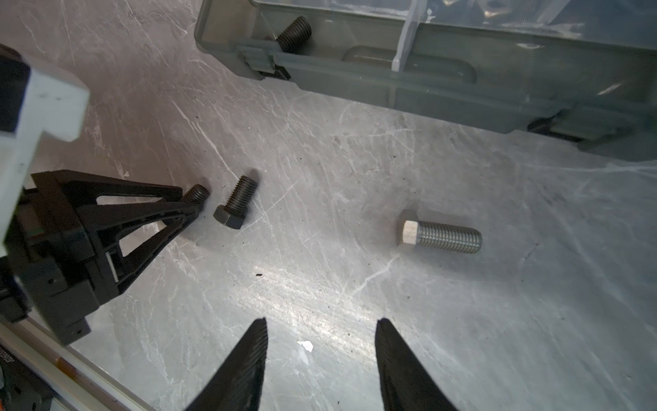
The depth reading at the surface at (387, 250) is 17 centimeters.
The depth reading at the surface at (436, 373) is 16 centimeters.
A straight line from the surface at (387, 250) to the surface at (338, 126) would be 10 centimeters long.
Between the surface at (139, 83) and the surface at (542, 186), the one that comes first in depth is the surface at (542, 186).
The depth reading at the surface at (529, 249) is 15 centimeters.
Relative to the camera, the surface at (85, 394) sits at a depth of 27 centimeters.
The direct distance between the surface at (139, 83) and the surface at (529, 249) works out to 38 centimeters.
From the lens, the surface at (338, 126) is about 19 centimeters away.
